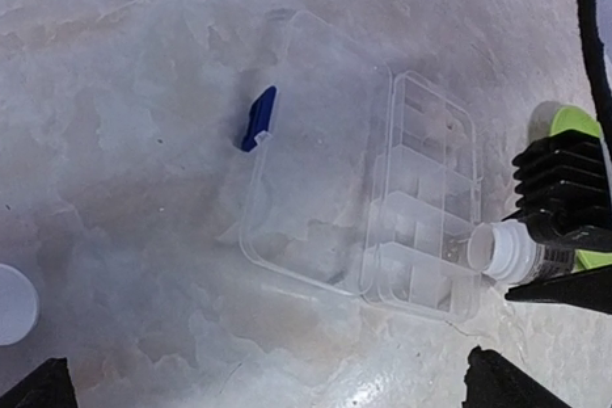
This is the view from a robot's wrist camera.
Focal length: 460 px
Would shifting the gripper slightly leftward, as seen by the camera, bring it nearer to the white bottle at <503, 251>?
Options: yes | no
=> no
If the image were rotated by four quarter turns, would the white bottle at <503, 251> sit on the left or right?
Options: right | left
=> right
